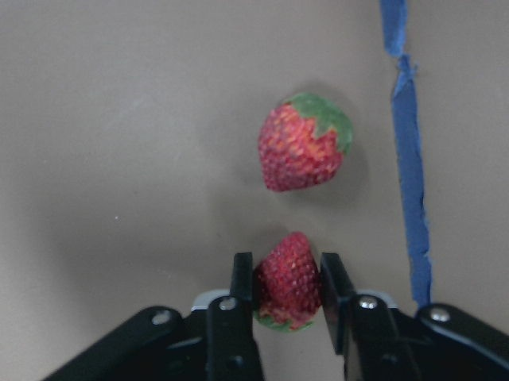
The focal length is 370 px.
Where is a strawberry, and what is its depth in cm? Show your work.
Position in the image: (305, 140)
Opposite edges: (258, 148), (351, 131)
Size in pixels = sqrt((351 - 258)^2 + (148 - 131)^2) = 95 px
Physical size ≈ 3.2 cm
Depth = focal length * physical size / size in pixels = 370 * 3.2 / 95 = 12.5 cm
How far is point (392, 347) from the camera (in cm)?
8.6
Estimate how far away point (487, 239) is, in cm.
16.1
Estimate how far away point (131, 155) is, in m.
0.149
